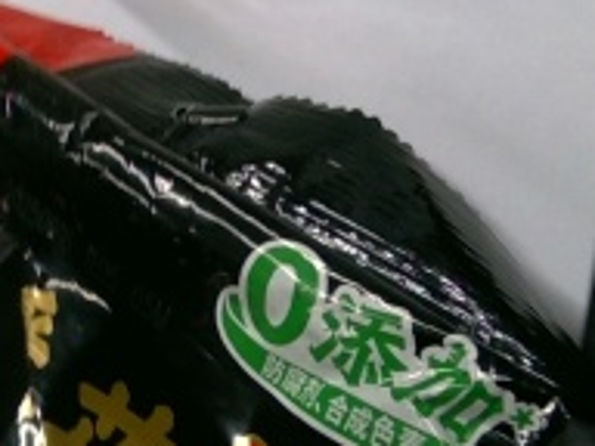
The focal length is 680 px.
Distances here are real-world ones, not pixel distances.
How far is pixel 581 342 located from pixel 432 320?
28 millimetres

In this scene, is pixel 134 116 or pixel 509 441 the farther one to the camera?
pixel 134 116

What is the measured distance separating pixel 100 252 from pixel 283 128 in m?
0.04

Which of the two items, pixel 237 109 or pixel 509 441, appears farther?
pixel 237 109

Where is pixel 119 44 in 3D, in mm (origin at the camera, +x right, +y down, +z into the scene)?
(-37, -37, 136)

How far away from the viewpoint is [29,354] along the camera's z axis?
0.331 feet

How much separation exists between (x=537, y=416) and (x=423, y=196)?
0.04m

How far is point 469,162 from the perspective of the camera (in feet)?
0.41

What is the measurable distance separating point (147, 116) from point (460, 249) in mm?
53

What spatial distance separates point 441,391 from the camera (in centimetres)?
7.8

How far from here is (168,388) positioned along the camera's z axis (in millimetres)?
92

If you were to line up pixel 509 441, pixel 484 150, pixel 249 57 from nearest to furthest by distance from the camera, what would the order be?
pixel 509 441
pixel 484 150
pixel 249 57

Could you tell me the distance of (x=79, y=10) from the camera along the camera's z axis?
167 mm

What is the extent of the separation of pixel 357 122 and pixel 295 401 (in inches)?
1.92

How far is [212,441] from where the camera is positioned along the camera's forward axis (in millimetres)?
88

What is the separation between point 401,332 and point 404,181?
0.093 ft

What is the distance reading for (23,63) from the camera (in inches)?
4.44

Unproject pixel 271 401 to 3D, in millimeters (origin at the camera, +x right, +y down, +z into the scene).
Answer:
(-4, 23, 86)

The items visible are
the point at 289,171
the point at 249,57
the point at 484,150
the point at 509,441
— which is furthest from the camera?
the point at 249,57

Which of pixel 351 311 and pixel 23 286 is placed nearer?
pixel 351 311

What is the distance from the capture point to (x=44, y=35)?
0.416ft

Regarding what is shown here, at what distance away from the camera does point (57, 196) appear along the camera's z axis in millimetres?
104

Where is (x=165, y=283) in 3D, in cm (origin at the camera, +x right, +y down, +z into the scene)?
(-1.9, 0.9, 9.5)
